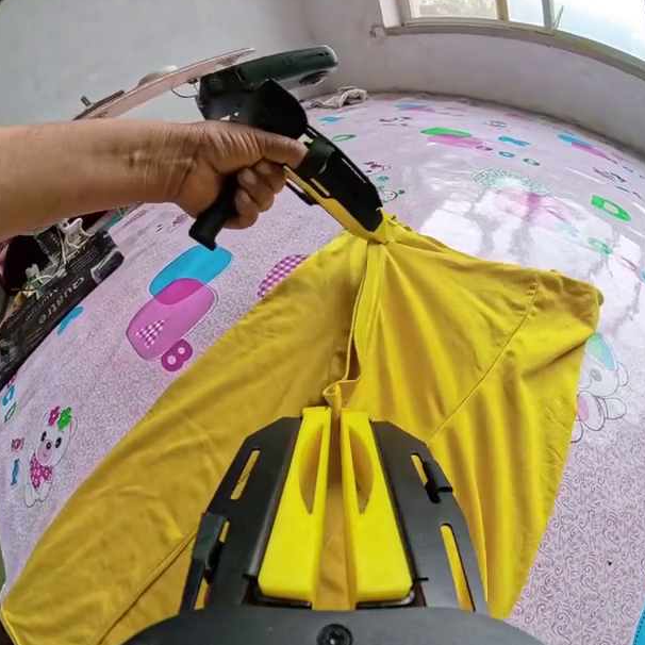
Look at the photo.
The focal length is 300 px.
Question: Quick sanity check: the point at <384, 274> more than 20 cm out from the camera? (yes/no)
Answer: yes

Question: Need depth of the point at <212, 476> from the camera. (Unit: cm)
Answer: 30.0

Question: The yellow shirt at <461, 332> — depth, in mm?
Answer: 364

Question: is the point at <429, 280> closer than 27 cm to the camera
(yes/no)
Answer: no

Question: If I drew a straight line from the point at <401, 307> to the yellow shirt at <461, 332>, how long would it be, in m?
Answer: 0.086

